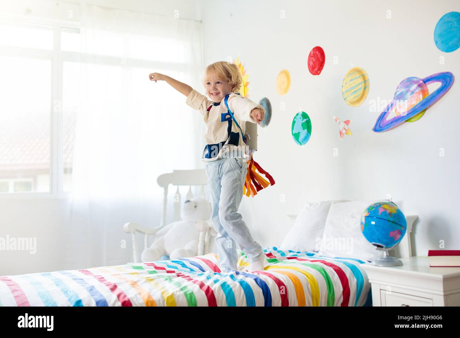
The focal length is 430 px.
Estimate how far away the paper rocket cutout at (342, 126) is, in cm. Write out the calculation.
Edge pixels: (334, 116), (342, 138)
Actual size ≈ 12.1 cm
Size in pixels = √((342 − 334)² + (138 − 116)²) = 23 px
Distance from the camera = focal length × actual size ÷ size in pixels = 430 × 12.1 ÷ 23 = 226.2 cm
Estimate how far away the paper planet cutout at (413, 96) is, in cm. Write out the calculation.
Edge pixels: (410, 76), (410, 122)
Actual size ≈ 19.8 cm
Size in pixels = 122 − 76 = 46 px
Distance from the camera = focal length × actual size ÷ size in pixels = 430 × 19.8 ÷ 46 = 185.1 cm
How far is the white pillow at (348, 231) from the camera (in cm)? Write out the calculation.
Edge pixels: (318, 251), (379, 251)
Actual size ≈ 27.4 cm
Size in pixels = 379 − 318 = 61 px
Distance from the camera = focal length × actual size ÷ size in pixels = 430 × 27.4 ÷ 61 = 193.1 cm
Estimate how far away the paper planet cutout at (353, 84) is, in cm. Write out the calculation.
Edge pixels: (356, 67), (355, 106)
Actual size ≈ 20.0 cm
Size in pixels = √((356 − 355)² + (106 − 67)²) = 39 px
Distance from the camera = focal length × actual size ÷ size in pixels = 430 × 20.0 ÷ 39 = 220.5 cm
